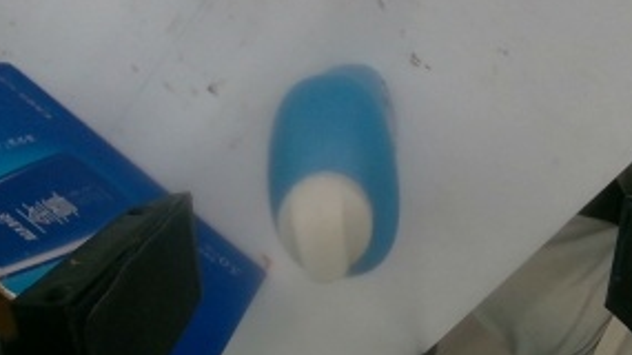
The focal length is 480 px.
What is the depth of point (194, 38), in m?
0.336
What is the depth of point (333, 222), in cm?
15.8
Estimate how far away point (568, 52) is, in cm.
32.3
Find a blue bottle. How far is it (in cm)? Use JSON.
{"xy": [333, 165], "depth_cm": 17.6}
